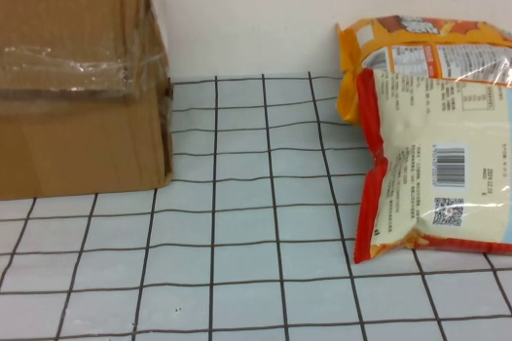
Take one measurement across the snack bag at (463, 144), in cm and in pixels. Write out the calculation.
Actual size ≈ 12.0 cm
Edges: (463, 82), (463, 249)
Size in the image = 249 − 82 = 167 px
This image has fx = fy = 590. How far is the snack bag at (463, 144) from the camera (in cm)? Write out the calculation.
Depth = focal length × actual size ÷ size in the image = 590 × 12.0 ÷ 167 = 42.4 cm
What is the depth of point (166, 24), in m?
0.581
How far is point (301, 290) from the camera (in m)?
0.408
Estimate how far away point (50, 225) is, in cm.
45.8
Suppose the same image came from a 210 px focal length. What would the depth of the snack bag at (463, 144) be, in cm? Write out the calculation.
Depth = focal length × actual size ÷ size in the image = 210 × 12.0 ÷ 167 = 15.1 cm
